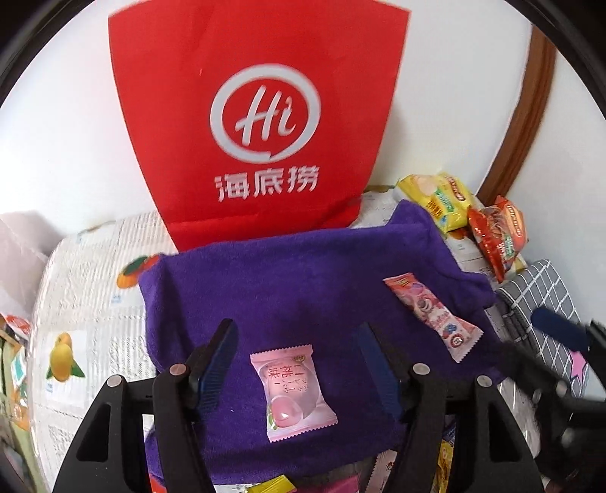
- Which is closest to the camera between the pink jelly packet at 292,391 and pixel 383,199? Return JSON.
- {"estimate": "pink jelly packet at 292,391"}
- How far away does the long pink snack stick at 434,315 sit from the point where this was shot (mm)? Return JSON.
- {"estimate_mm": 199}
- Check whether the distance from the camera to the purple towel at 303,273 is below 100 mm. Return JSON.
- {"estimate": false}
